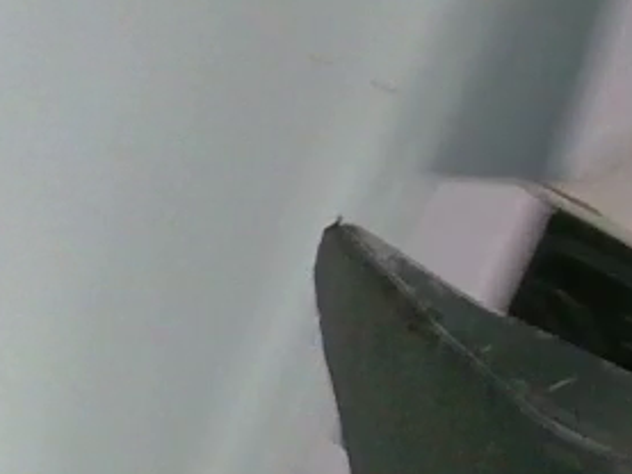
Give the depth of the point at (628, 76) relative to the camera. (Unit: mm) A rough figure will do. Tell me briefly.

About 303 millimetres from the camera.

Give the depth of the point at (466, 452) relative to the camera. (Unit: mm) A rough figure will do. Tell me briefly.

About 95 millimetres from the camera.

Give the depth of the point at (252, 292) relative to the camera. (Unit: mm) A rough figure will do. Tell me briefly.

About 342 millimetres from the camera.

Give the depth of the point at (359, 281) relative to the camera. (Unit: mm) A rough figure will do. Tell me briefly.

About 129 millimetres from the camera.

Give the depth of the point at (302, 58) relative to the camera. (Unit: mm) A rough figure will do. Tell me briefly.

About 339 millimetres from the camera.

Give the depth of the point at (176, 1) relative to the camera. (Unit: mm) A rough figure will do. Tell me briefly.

About 316 millimetres from the camera.

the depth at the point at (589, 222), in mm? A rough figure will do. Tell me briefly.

About 323 millimetres.

